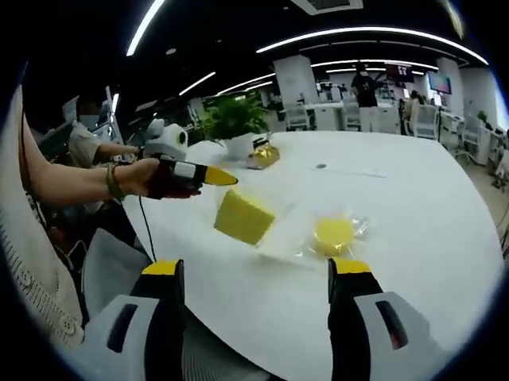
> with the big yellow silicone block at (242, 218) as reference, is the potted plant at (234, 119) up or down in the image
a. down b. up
b.
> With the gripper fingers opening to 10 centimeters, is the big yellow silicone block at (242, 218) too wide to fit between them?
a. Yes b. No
b.
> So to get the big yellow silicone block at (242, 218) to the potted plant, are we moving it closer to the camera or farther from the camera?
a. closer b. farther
b.
